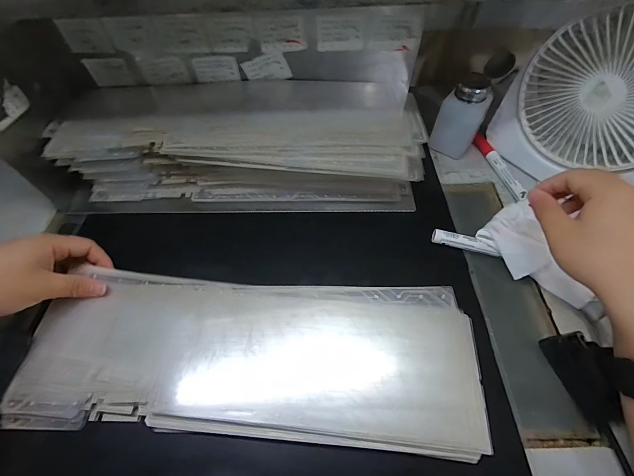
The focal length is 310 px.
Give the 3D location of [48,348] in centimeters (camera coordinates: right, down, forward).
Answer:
(-25.8, 10.6, 29.4)

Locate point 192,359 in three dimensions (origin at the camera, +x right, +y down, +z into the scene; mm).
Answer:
(-114, 111, 280)

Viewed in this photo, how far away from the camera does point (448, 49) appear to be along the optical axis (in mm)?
539

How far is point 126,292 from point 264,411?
193 millimetres

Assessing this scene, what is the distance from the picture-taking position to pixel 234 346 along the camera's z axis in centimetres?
28.7

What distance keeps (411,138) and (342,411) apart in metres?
0.289

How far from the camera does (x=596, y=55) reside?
1.032 feet

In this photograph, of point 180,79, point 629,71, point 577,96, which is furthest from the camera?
point 180,79

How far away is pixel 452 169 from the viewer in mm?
441

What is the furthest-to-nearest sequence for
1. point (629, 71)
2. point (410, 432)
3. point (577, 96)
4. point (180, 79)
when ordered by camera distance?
point (180, 79)
point (577, 96)
point (629, 71)
point (410, 432)

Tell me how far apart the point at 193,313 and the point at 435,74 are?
576 mm

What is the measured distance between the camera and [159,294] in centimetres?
32.1

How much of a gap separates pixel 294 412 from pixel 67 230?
1.218 ft

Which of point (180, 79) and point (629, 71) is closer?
point (629, 71)

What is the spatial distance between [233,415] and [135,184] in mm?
323

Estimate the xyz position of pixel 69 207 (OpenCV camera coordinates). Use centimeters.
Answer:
(-33.6, -4.1, 41.6)

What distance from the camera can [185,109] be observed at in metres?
0.405

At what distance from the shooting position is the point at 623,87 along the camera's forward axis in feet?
1.012

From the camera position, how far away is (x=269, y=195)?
407mm

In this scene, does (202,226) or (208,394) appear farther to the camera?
(202,226)

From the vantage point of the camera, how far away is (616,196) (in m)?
0.242

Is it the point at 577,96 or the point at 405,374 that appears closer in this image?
the point at 405,374

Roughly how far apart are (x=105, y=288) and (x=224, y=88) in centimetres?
29.3
